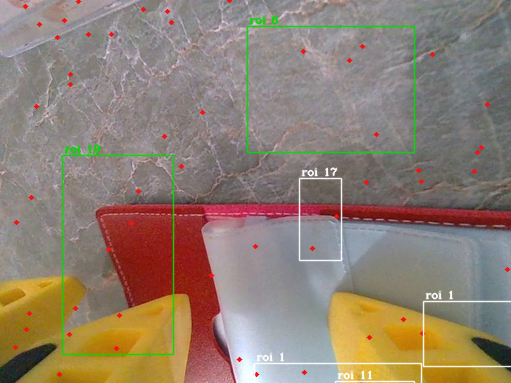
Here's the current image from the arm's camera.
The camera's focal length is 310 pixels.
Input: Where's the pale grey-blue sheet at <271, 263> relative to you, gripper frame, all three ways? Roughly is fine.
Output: right 0 cm / up 1 cm / forward 1 cm
